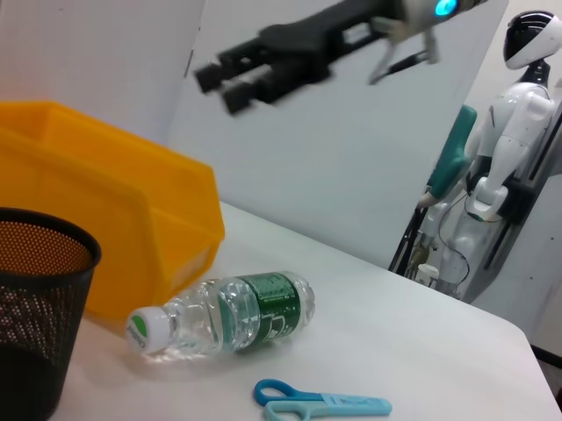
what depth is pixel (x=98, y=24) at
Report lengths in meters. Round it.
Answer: 0.57
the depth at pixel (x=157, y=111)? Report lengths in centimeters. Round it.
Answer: 79
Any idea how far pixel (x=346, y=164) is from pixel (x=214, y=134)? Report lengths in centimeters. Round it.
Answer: 21
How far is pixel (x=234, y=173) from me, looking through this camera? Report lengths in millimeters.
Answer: 839
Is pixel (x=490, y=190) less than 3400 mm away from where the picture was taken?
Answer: Yes
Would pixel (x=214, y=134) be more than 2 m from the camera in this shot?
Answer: No
